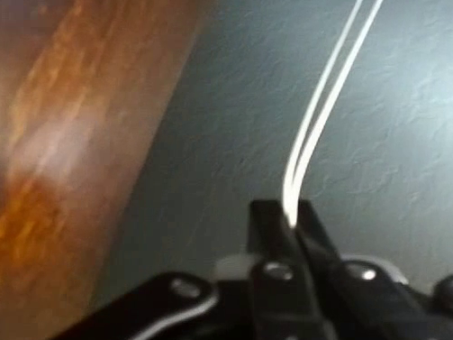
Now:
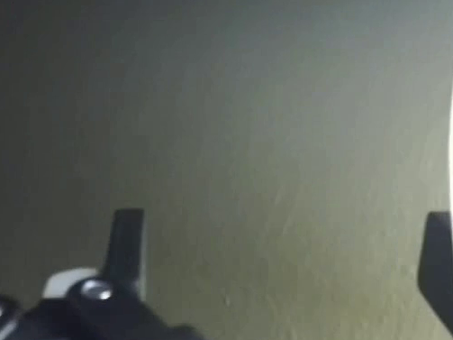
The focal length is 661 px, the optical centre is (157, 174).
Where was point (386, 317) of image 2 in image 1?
out of view
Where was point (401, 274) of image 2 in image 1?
out of view
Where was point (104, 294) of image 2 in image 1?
on the gripper
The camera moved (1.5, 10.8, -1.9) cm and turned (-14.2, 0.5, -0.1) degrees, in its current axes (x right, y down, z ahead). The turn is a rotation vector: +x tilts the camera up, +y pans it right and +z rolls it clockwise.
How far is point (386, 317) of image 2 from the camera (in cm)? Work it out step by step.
In image 1: out of view, so can't triangulate
Estimated depth: about 24.8 cm
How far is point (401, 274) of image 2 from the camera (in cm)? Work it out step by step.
In image 1: out of view, so can't triangulate
Estimated depth: about 25.5 cm
